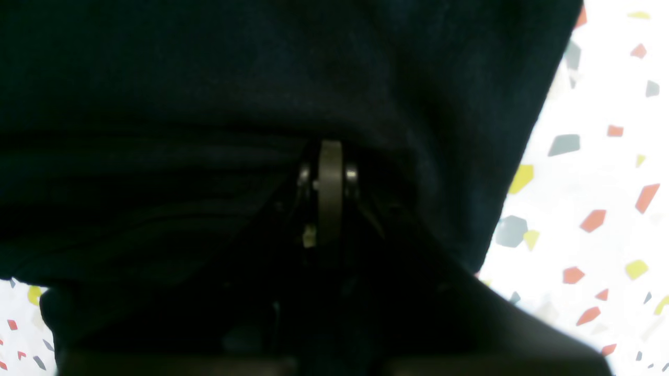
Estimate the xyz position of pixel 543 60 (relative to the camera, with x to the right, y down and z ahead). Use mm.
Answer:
(67, -41, 91)

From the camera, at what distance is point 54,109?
10.2cm

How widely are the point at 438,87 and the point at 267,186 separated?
0.227 feet

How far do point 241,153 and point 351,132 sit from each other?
0.041 meters

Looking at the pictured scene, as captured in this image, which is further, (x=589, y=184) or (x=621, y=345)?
(x=621, y=345)

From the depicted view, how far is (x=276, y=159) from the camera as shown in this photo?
105mm

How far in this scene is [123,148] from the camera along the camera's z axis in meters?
0.104

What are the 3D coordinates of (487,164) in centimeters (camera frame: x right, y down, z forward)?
(5.4, -0.8, 10.0)

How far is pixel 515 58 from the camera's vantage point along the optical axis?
0.092 meters

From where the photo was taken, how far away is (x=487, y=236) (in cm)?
11.0

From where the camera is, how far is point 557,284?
124mm

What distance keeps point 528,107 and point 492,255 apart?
2.40 inches

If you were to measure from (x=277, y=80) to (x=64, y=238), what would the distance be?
106mm

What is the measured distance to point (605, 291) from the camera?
0.124m

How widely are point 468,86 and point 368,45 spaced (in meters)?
0.035

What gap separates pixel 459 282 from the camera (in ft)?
0.194

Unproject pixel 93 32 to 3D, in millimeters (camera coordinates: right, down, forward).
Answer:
(-80, -52, 94)

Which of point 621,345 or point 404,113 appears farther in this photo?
point 621,345

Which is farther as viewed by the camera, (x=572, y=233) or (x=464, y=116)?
(x=572, y=233)

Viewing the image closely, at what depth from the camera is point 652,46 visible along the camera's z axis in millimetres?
98

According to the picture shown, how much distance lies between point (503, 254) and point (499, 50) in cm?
8.0
